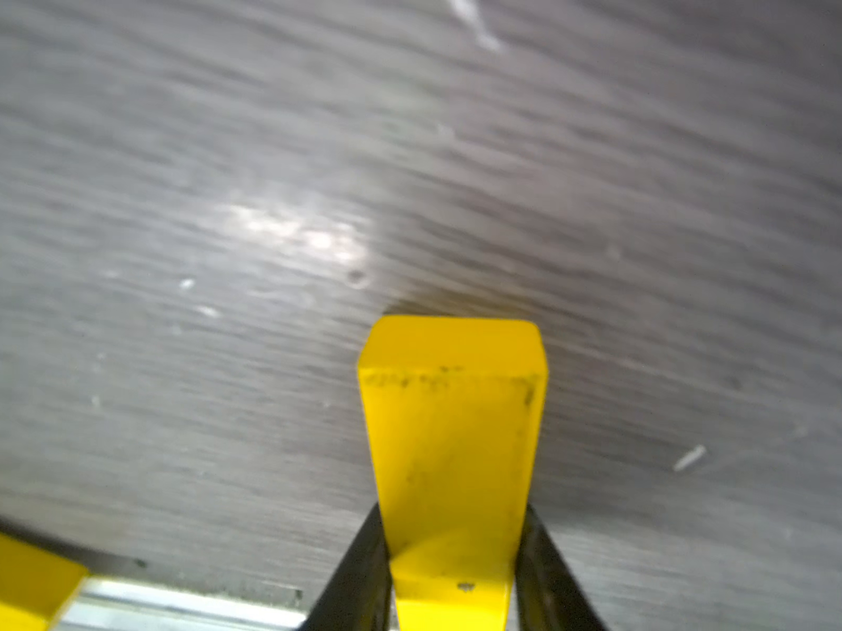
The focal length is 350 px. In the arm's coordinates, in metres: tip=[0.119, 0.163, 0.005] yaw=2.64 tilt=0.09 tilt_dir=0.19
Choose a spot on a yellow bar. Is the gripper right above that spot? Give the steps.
Yellow bar: pixel (446, 546)
Where the gripper would land: (471, 519)
Offset right in the image ≈ -0.004 m
Offset up in the image ≈ 0.014 m, ignoring height (the point only appears below the landing spot because of the viewpoint)
Image right, in the arm's axes = (cos(yaw), sin(yaw)) = (cos(2.64), sin(2.64)) = (-0.877, 0.481)
Image up, in the arm's axes = (-sin(yaw), cos(yaw)) = (-0.481, -0.877)
Move = offset right × image right + offset up × image up = -0.004 × (-0.877, 0.481) + 0.014 × (-0.481, -0.877) = (-0.003, -0.014) m
Goal = tip + move = (0.119, 0.163) + (-0.003, -0.014) = (0.116, 0.149) m
Distance to move = √((-0.003)² + (-0.014)²) = 0.014 m
Lined up (within 0.02 m)? 0.014 < 0.02, so yes
